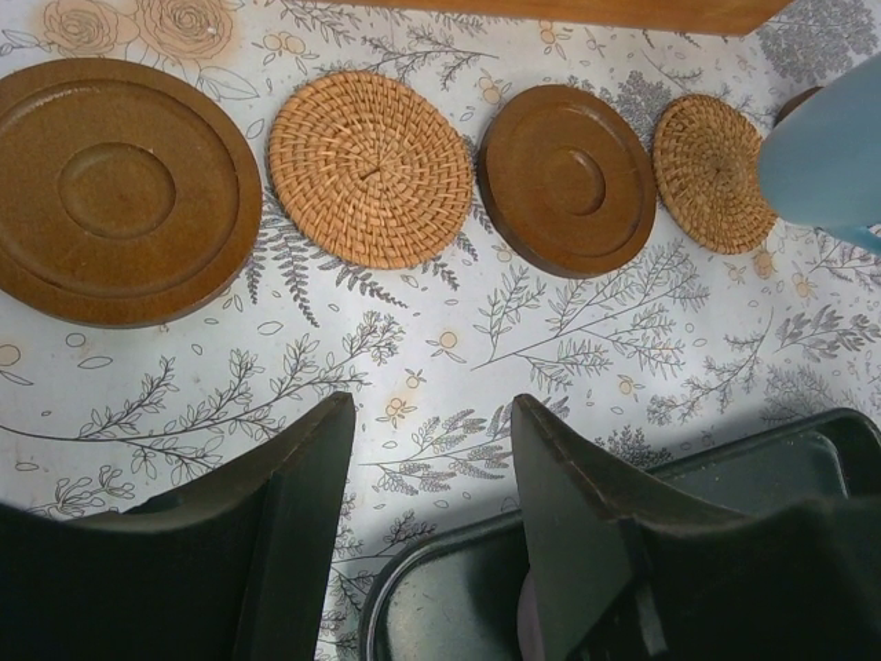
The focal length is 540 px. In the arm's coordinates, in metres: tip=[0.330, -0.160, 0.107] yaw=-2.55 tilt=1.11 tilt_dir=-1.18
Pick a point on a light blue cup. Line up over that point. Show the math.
Light blue cup: at (821, 154)
Spot straight below the gripper: (353, 419)
Error right in the picture ≈ 0.202 m
Error up in the picture ≈ 0.125 m
Picture right, in the arm's axes = (cos(yaw), sin(yaw)) = (cos(-2.55), sin(-2.55)) = (-0.830, -0.558)
Picture up, in the arm's axes = (-sin(yaw), cos(yaw)) = (0.558, -0.830)
Move = error right · picture right + error up · picture up = 0.202 · (-0.830, -0.558) + 0.125 · (0.558, -0.830) = (-0.098, -0.216) m
New position = tip + move = (0.330, -0.160) + (-0.098, -0.216) = (0.232, -0.376) m
Distance to move = √((-0.098)² + (-0.216)²) = 0.237 m
Lined up before the move (within 0.02 m)? 0.237 ≥ 0.02, so no
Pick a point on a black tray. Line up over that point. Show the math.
Black tray: at (442, 602)
Spot straight below the gripper: (353, 419)
Error right in the picture ≈ 0.043 m
Error up in the picture ≈ -0.081 m
Picture right, in the arm's axes = (cos(yaw), sin(yaw)) = (cos(-2.55), sin(-2.55)) = (-0.830, -0.558)
Picture up, in the arm's axes = (-sin(yaw), cos(yaw)) = (0.558, -0.830)
Move = error right · picture right + error up · picture up = 0.043 · (-0.830, -0.558) + (-0.081) · (0.558, -0.830) = (-0.081, 0.043) m
New position = tip + move = (0.330, -0.160) + (-0.081, 0.043) = (0.249, -0.117) m
Distance to move = √((-0.081)² + 0.043²) = 0.092 m
Lined up before the move (within 0.02 m)? 0.092 ≥ 0.02, so no
